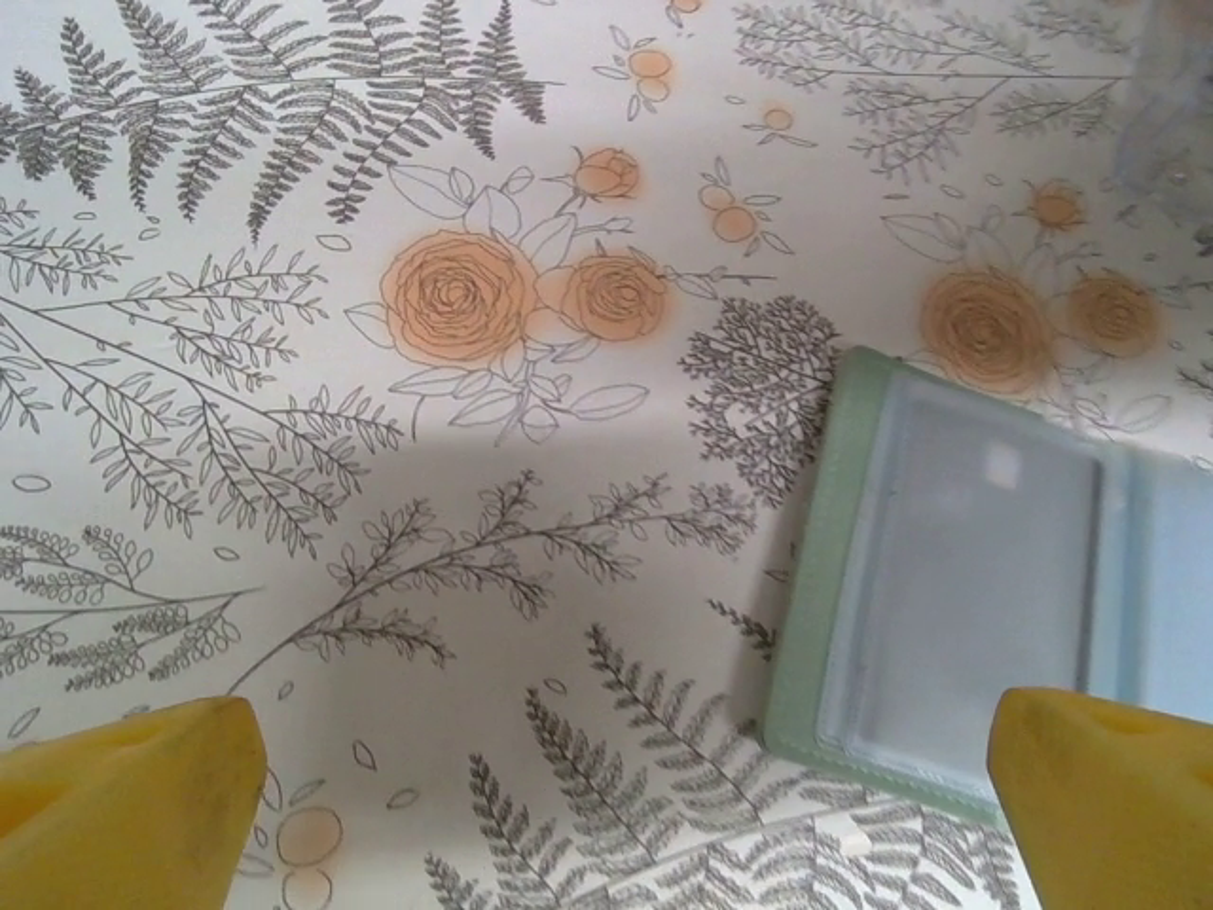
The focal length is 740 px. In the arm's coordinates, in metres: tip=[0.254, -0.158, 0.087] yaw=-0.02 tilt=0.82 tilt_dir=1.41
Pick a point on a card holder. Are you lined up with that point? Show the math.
Card holder: pixel (958, 569)
Where the gripper would land if it went straight down: (577, 728)
Gap right in the image ≈ 0.095 m
Gap up in the image ≈ 0.036 m
Image right, in the arm's axes = (cos(yaw), sin(yaw)) = (cos(-0.02), sin(-0.02)) = (1.000, -0.020)
Image up, in the arm's axes = (-sin(yaw), cos(yaw)) = (0.020, 1.000)
Move = gap right × image right + gap up × image up = 0.095 × (1.000, -0.020) + 0.036 × (0.020, 1.000) = (0.096, 0.034) m
Target = tip + move = (0.254, -0.158) + (0.096, 0.034) = (0.350, -0.124) m
Length of the move = √(0.096² + 0.034²) = 0.102 m
Lined up (within 0.02 m)? 0.102 ≥ 0.02, so no
